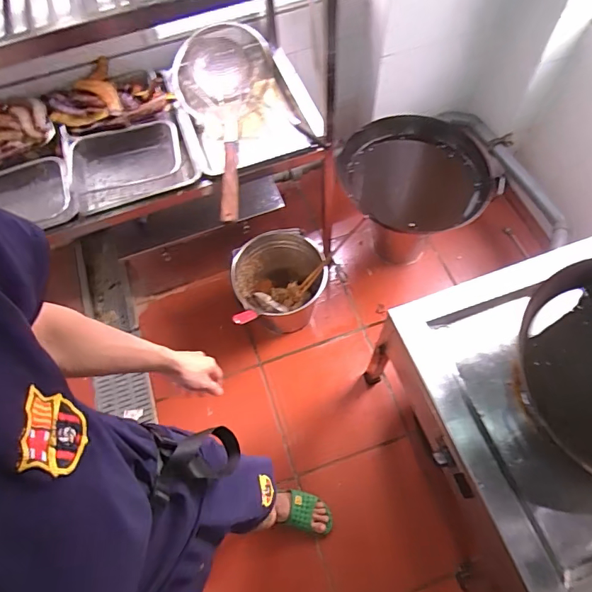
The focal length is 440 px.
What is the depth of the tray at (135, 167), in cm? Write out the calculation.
Edges: (71, 187), (189, 153)
Physical size ≈ 33.8 cm
Size in pixels = √((189 - 71)² + (187 - 153)²) = 123 px
Distance from the camera = focal length × physical size / size in pixels = 440 × 33.8 / 123 = 120.9 cm
